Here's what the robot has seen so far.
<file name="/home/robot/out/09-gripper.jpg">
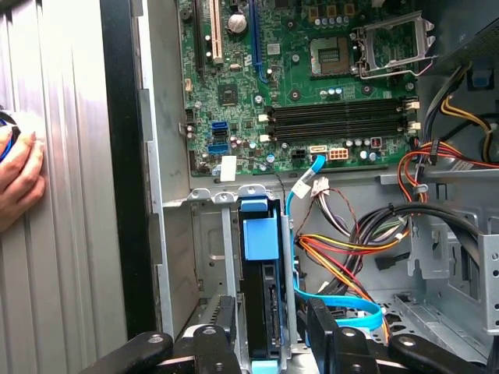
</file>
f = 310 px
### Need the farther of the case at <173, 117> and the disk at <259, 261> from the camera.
the case

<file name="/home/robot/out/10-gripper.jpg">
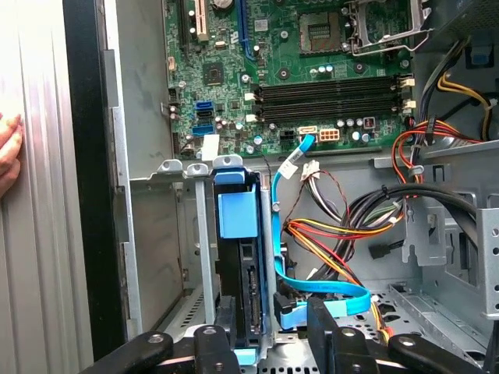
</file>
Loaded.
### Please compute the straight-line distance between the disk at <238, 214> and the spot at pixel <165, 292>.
0.137 meters

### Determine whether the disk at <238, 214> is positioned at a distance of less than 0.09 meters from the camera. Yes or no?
no

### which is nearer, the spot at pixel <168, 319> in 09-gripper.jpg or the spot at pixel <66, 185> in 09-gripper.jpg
the spot at pixel <168, 319> in 09-gripper.jpg

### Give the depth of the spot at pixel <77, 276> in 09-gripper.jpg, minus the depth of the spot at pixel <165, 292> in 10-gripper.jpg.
0.105 meters

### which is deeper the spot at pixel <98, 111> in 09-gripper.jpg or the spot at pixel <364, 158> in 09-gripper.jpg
the spot at pixel <98, 111> in 09-gripper.jpg

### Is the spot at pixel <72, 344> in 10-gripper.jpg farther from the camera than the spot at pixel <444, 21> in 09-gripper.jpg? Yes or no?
yes

